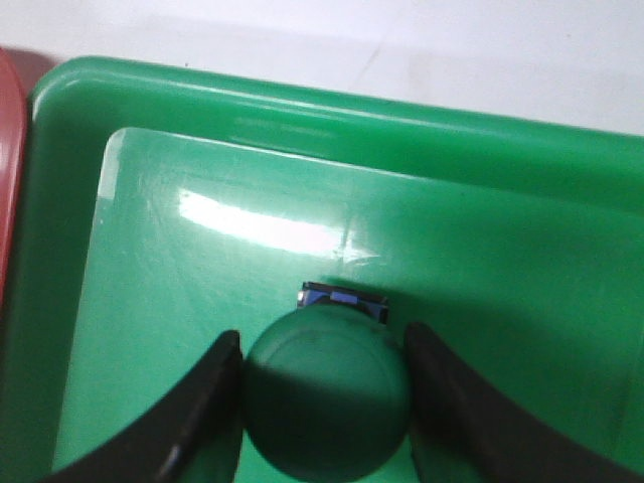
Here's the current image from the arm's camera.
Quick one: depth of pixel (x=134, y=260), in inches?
About 8 inches
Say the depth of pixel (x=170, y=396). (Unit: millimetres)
About 85 millimetres
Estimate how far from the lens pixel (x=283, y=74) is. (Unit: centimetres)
About 19 centimetres
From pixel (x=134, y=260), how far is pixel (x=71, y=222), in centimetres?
About 3 centimetres
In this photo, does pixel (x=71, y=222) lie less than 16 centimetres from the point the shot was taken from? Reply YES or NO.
NO
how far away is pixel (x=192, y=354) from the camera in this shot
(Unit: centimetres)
About 20 centimetres
